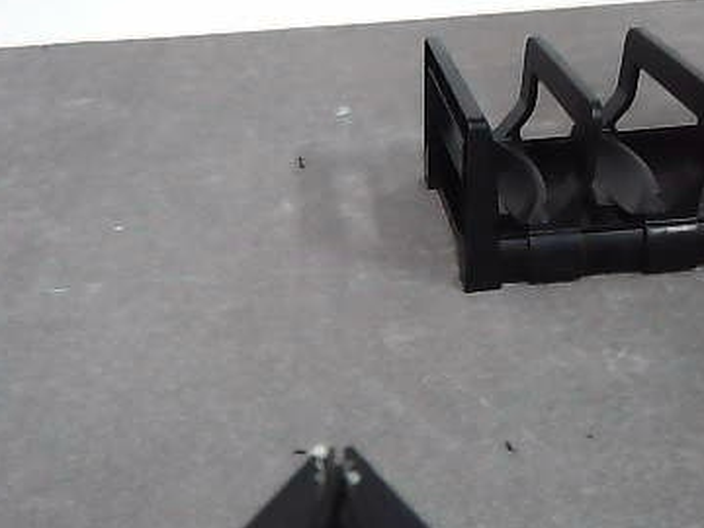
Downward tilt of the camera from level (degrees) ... 31
